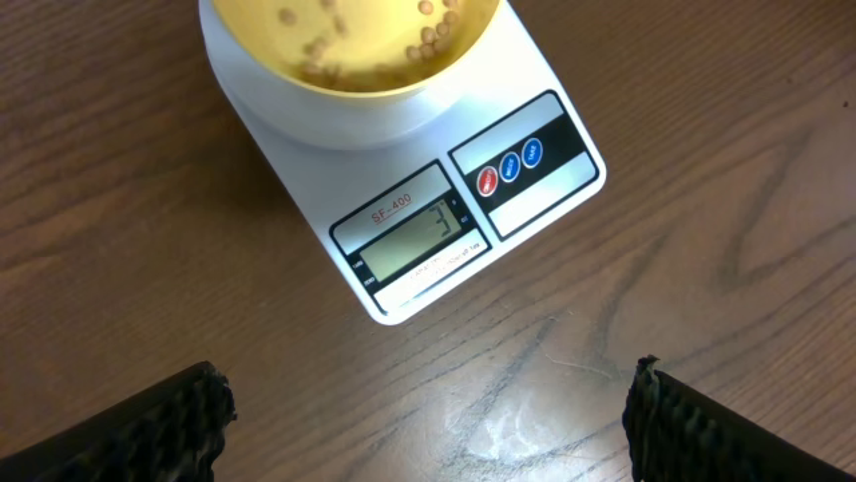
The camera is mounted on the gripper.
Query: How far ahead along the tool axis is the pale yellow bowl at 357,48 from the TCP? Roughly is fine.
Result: 145mm
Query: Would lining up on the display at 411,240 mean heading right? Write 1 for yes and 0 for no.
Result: 0
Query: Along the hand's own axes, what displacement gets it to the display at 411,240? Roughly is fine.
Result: left by 10mm, then down by 27mm, then forward by 132mm
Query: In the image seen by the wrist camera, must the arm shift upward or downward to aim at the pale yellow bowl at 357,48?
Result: up
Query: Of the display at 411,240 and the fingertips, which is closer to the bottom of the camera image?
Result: the fingertips
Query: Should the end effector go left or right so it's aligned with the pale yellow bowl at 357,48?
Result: left
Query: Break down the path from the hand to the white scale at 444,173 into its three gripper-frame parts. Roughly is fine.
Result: right by 7mm, then up by 4mm, then forward by 148mm
